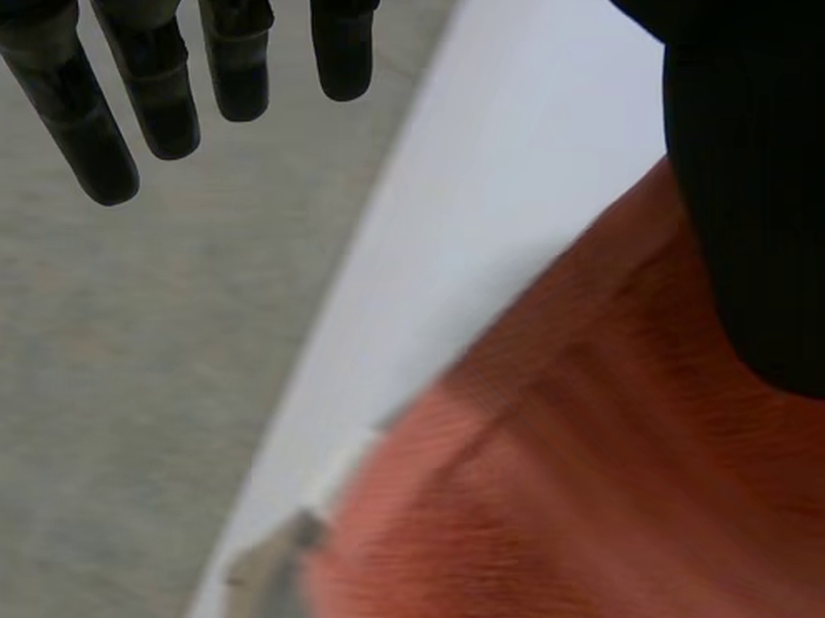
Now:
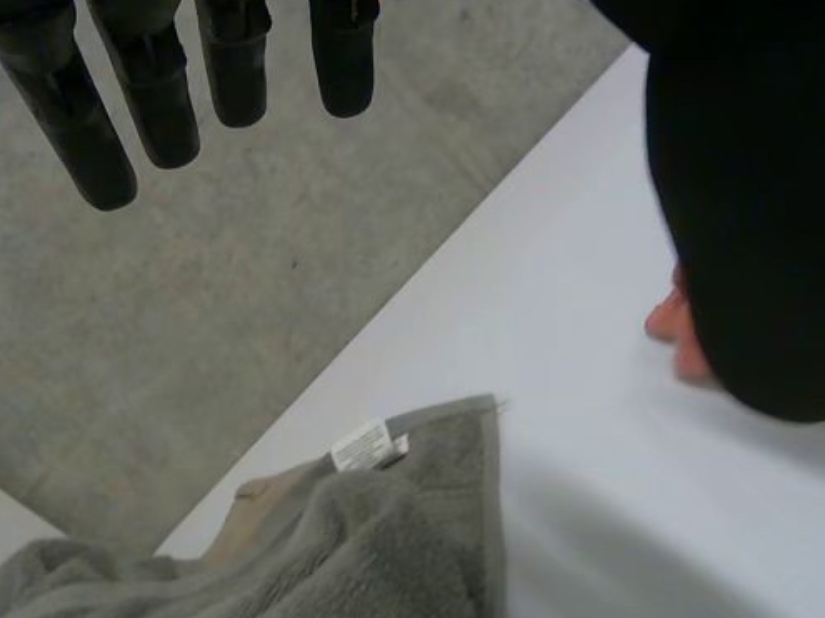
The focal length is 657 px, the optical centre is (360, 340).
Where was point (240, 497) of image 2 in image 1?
[232, 583]
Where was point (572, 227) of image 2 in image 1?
[561, 40]
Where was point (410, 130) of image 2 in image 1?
[298, 29]
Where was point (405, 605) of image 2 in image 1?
out of view
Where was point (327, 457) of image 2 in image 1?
[307, 515]
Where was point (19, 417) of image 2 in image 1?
out of view
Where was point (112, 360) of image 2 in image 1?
[18, 453]
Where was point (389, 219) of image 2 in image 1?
[310, 152]
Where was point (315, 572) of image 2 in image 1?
out of view
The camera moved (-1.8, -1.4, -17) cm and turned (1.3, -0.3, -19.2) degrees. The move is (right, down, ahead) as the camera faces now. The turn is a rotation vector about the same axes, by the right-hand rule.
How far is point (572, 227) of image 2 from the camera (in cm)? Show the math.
Same point in image 1: (561, 40)
Lens distortion: small
Corrected for the turn = (561, 40) rotated by (-1.3, 0.3, 19.2) degrees = (647, 139)
Shift in y = 139 - 227 = -88 px
Pixels from centre = 139 - 340 = -201 px
Depth = (focal length · move down - pixels from centre · move ahead) / shift = (657 · (-1.4) - (-201) · (-17)) / (-88) = (-919.8 - 3417) / (-88) = -4336.8 / (-88) = 49.3 cm
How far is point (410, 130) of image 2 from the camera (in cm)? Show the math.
Same point in image 1: (298, 29)
Lens distortion: small
Corrected for the turn = (298, 29) rotated by (-1.3, 0.3, 19.2) degrees = (404, 44)
Shift in y = 44 - 130 = -86 px
Pixels from centre = 44 - 340 = -296 px
Depth = (focal length · move down - pixels from centre · move ahead) / shift = (657 · (-1.4) - (-296) · (-17)) / (-86) = (-919.8 - 5032) / (-86) = -5951.8 / (-86) = 69.2 cm
